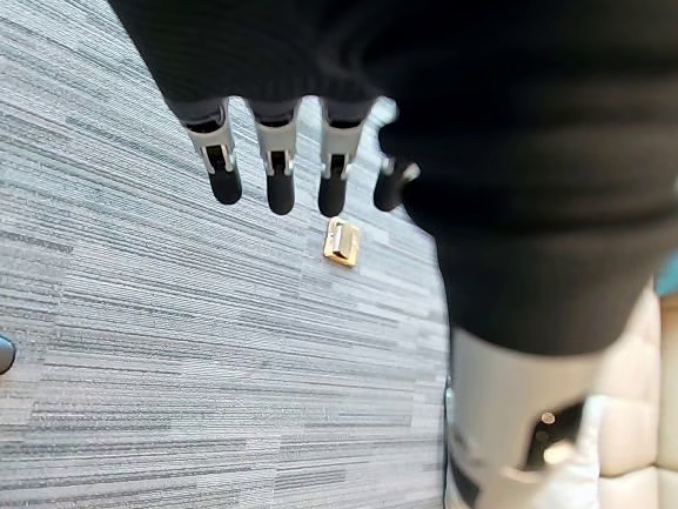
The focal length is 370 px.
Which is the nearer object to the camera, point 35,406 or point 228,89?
point 228,89

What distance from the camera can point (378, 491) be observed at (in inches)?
35.29

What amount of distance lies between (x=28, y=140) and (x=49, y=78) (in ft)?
0.317

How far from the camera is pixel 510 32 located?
4.6 centimetres

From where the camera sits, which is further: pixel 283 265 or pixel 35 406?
pixel 283 265

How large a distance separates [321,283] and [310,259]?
0.201 ft

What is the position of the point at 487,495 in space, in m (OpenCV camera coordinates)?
(0.029, 0.047, 0.071)

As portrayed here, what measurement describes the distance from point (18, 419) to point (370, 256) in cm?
70.0

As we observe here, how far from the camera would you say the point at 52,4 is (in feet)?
1.756

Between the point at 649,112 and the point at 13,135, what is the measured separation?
67.1 cm

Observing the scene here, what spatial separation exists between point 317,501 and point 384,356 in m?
0.351

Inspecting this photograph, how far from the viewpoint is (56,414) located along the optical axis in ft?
1.650

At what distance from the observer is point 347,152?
0.156 m

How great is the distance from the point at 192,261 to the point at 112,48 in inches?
13.68

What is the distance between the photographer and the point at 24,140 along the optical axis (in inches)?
19.86

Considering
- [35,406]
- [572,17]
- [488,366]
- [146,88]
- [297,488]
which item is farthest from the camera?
[297,488]

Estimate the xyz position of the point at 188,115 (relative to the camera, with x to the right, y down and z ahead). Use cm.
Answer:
(-4.6, -4.2, 11.5)

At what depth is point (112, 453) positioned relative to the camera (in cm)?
54.3

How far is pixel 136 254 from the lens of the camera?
1.904 feet

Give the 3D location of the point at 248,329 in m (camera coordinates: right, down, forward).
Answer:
(-0.173, 0.144, 0.696)

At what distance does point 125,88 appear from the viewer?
58.7cm

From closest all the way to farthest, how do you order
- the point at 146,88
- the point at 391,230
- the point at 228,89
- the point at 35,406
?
1. the point at 228,89
2. the point at 35,406
3. the point at 146,88
4. the point at 391,230
